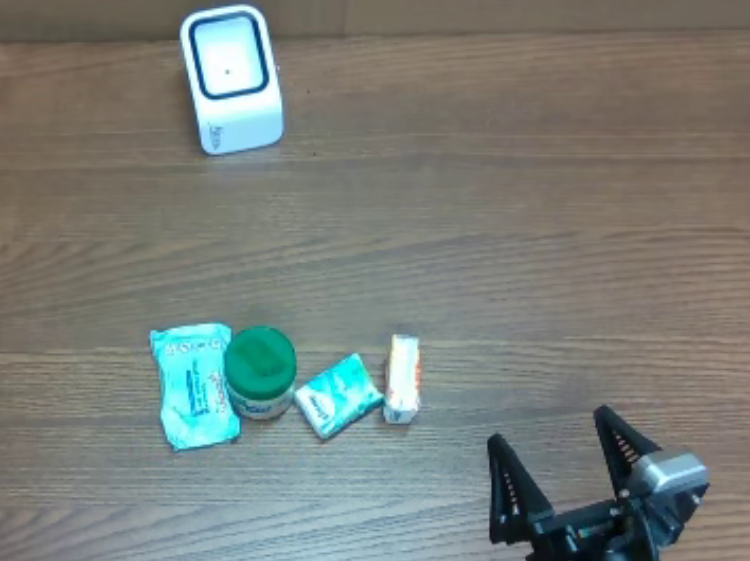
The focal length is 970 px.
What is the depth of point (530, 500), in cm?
68.2
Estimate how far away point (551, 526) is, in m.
0.682
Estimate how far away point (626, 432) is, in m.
0.736
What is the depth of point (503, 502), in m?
0.727
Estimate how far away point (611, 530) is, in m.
0.680
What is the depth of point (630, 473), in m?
0.759
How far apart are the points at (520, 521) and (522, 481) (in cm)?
3.1
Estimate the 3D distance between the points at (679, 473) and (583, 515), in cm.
8.8
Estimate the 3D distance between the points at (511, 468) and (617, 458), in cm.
11.0
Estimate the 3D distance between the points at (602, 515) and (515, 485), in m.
0.063
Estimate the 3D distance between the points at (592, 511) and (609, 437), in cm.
9.7
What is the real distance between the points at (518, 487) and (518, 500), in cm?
1.0
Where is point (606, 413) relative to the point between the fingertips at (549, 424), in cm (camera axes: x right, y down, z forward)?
4.6, -0.8, 0.5
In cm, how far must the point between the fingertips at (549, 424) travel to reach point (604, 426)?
4.8
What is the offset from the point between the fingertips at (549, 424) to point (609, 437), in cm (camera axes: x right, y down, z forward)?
5.0, 1.1, 1.0
